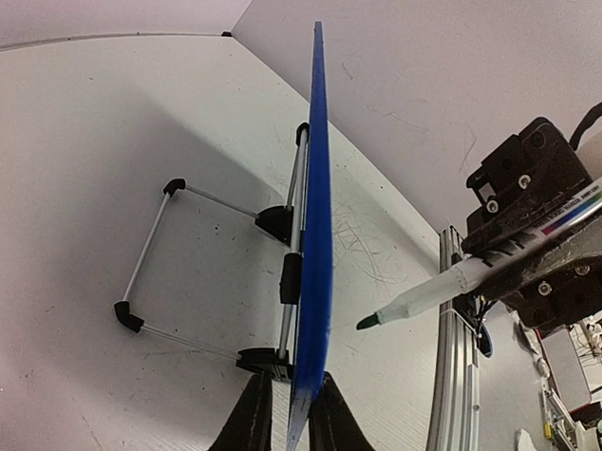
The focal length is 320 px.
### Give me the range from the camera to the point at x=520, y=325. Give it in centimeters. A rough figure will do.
77 centimeters.

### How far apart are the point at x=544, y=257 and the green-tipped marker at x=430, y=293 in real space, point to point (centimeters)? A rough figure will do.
4 centimeters.

